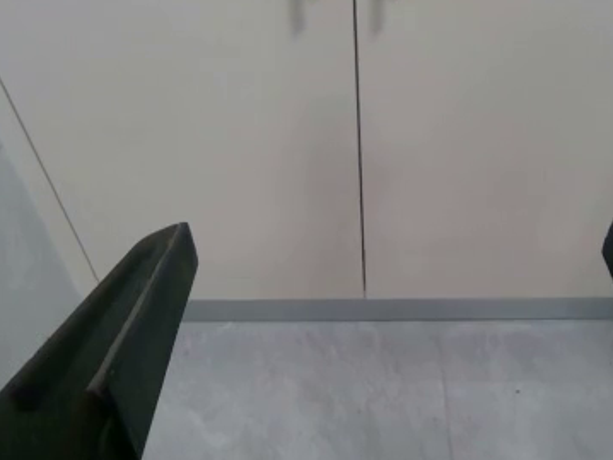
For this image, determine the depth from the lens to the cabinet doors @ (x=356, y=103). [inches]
24.9
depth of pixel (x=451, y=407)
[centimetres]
82.8
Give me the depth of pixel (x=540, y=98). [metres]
0.608
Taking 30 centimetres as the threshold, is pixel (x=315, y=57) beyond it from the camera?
Yes
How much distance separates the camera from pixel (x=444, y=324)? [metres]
0.952
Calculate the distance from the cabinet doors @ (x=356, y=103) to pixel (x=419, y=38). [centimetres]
10.0
